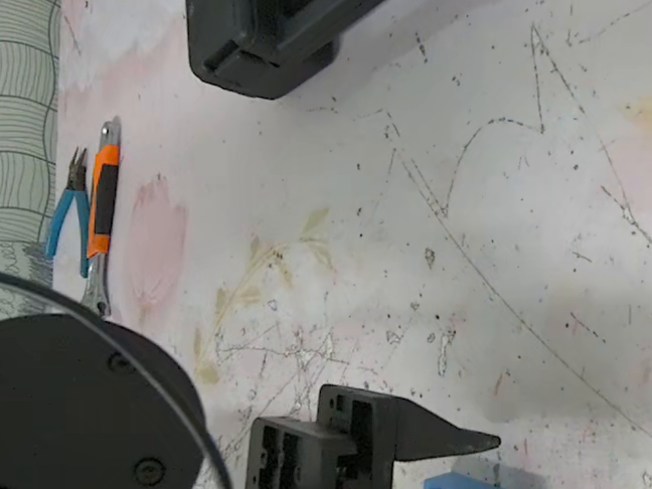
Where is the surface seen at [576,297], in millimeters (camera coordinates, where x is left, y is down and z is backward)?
(-112, 22, -284)

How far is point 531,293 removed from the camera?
0.30 m

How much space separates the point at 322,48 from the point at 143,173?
283mm

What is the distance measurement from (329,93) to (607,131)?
0.21 meters

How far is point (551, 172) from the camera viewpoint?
29.8cm

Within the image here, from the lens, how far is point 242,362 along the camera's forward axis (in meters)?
0.51

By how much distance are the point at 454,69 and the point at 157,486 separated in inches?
9.97

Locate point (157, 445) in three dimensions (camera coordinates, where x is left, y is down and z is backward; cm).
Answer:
(3.7, 4.5, -17.6)

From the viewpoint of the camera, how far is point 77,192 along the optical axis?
2.555 feet

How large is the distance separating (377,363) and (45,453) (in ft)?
0.79

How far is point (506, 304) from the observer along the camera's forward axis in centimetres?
31.6

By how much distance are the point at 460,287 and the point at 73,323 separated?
20.0cm

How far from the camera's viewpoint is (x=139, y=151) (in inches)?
26.50

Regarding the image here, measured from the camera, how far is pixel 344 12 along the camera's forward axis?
0.38 m

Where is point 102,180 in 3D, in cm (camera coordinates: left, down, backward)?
(19.3, -5.5, -70.4)

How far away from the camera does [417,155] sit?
37.5cm

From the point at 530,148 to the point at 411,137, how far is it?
86mm

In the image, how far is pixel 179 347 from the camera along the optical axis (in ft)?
1.93
